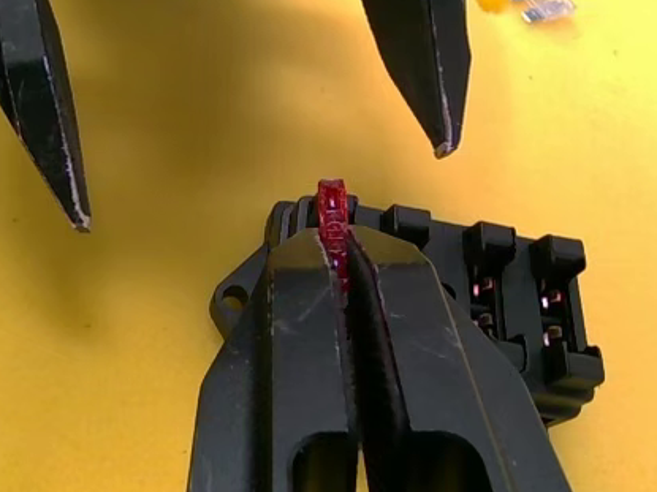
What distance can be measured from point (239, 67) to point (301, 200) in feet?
0.164

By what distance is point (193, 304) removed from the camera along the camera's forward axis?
0.436 feet

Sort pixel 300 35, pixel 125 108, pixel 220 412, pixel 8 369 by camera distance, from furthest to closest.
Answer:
1. pixel 300 35
2. pixel 125 108
3. pixel 8 369
4. pixel 220 412

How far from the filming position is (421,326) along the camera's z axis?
7.0cm

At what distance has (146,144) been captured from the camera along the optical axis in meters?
0.146

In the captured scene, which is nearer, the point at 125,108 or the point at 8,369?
the point at 8,369

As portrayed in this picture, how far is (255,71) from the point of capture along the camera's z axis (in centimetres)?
16.5

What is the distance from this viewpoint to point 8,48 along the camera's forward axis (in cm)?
10.5

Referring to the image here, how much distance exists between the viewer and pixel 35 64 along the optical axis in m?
0.106

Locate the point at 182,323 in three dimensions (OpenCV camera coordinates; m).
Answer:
(-0.031, 0.016, 0.131)

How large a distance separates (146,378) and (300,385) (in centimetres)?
7.1

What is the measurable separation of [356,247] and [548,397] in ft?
0.213

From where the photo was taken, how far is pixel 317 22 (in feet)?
0.587

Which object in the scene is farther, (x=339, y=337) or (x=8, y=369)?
(x=8, y=369)

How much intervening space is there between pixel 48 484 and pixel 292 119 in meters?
0.101

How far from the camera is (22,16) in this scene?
4.22 inches

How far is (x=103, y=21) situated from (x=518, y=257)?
120mm

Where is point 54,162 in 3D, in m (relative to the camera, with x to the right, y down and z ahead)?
(-0.050, -0.015, 0.108)

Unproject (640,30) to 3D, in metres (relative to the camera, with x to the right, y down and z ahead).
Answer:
(0.110, -0.076, 0.218)

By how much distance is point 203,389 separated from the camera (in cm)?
6.5

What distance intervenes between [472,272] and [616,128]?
0.092m

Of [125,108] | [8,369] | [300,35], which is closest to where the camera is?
[8,369]

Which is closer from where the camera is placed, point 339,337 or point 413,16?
point 339,337
